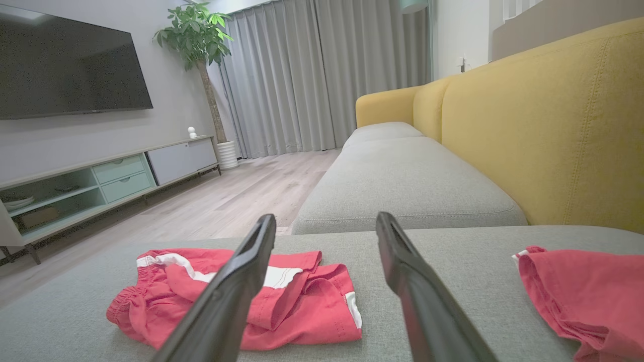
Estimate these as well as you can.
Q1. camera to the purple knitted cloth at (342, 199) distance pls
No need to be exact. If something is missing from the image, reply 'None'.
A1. None

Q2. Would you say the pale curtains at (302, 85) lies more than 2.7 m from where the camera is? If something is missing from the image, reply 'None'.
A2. Yes.

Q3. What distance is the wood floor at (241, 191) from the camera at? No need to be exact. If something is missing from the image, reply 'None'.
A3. 2.2 m or so.

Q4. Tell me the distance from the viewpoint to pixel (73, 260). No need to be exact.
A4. 1.4 m or so.

